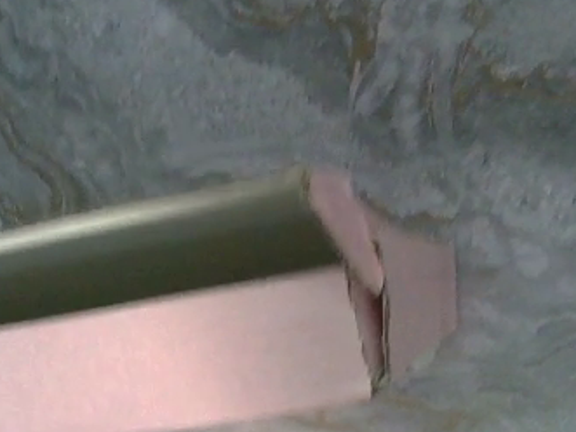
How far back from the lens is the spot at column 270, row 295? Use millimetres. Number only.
141

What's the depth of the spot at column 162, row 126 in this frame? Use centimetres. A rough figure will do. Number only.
32

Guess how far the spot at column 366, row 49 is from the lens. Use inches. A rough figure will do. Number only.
11

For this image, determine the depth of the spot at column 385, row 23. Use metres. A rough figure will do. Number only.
0.29

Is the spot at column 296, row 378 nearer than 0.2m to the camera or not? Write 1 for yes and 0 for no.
1

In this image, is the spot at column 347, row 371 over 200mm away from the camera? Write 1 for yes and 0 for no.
0

